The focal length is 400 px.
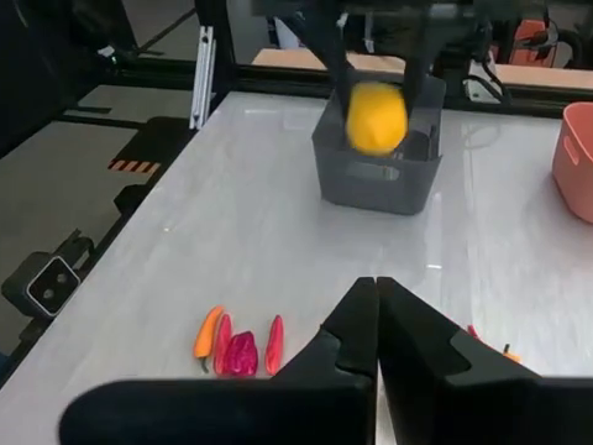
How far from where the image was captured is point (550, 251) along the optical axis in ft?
1.303

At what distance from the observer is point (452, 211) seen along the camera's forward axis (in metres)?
0.448

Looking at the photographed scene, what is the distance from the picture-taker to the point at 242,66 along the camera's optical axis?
70.8 cm

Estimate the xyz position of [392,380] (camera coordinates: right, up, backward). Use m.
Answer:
(0.020, -0.033, -0.081)

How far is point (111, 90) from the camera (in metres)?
2.537

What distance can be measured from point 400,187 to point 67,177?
74.11 inches

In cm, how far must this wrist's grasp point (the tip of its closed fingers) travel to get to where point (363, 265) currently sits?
30.1

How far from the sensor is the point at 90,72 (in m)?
0.744

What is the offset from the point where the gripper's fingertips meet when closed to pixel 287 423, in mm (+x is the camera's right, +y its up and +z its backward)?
(-22, 1, 71)

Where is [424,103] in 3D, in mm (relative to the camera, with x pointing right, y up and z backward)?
(170, 158, -519)

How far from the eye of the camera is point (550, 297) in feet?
1.178

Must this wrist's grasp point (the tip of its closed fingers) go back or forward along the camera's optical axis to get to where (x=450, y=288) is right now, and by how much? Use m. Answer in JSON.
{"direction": "forward", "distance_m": 0.268}

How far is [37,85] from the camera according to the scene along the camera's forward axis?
223.7 centimetres

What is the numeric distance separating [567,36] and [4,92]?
267.4cm

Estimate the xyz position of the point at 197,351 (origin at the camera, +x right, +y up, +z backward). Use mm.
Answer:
(-81, -107, -341)

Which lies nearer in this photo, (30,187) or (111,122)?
(30,187)

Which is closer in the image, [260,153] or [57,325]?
[57,325]

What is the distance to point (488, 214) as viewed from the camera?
0.442m

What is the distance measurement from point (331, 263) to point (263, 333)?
0.323ft

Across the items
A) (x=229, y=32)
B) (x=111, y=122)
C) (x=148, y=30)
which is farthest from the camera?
(x=148, y=30)

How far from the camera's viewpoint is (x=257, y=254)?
16.75 inches

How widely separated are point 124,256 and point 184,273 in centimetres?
7.3

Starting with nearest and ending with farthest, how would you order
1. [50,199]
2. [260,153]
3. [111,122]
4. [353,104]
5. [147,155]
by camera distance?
1. [353,104]
2. [260,153]
3. [50,199]
4. [147,155]
5. [111,122]

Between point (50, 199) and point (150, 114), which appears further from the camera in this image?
point (150, 114)

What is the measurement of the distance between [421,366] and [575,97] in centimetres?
70.9

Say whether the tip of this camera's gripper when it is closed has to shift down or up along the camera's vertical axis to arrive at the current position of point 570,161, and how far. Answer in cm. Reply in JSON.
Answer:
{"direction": "up", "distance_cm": 8.8}

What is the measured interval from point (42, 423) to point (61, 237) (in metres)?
1.484
